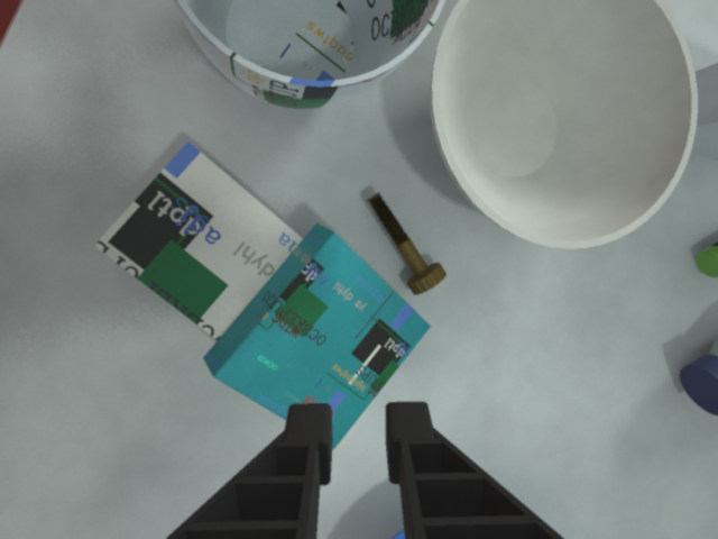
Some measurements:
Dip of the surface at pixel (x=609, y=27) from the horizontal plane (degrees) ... 59
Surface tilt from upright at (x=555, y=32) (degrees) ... 40
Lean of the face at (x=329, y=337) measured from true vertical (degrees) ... 67
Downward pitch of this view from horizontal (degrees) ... 78
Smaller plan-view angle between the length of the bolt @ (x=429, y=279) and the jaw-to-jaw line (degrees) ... 57
